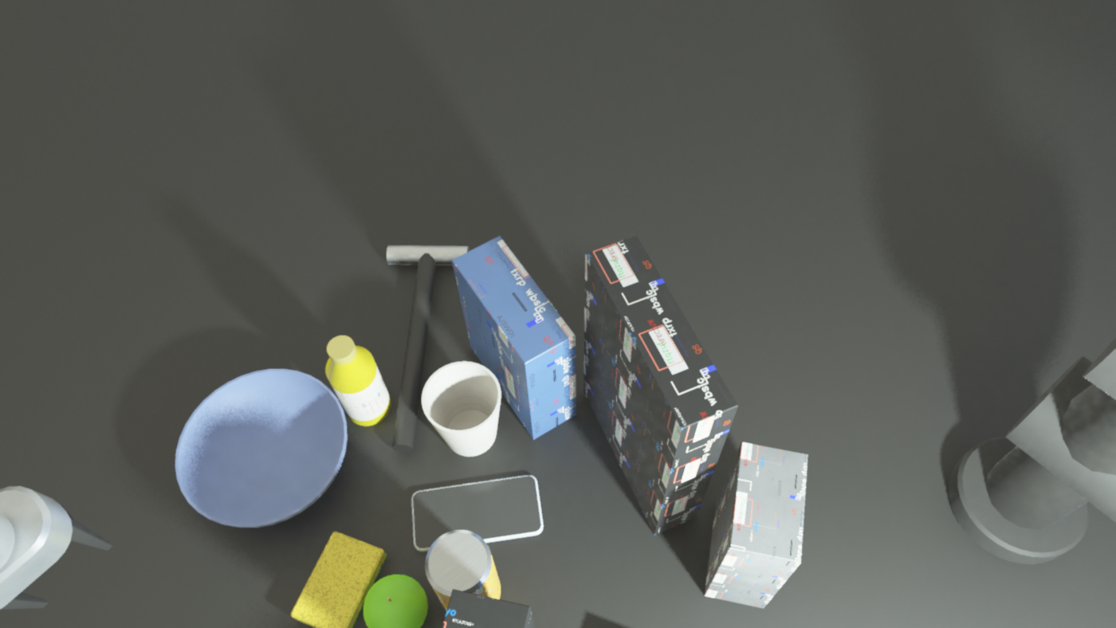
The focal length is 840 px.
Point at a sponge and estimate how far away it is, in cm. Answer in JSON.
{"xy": [339, 583], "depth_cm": 91.0}
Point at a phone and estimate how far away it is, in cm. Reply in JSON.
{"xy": [478, 510], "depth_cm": 96.8}
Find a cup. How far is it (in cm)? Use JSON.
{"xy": [463, 406], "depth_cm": 103.2}
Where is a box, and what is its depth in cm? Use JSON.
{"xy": [518, 335], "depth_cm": 87.4}
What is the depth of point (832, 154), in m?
1.26
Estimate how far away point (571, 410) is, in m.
1.02
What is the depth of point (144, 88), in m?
1.36
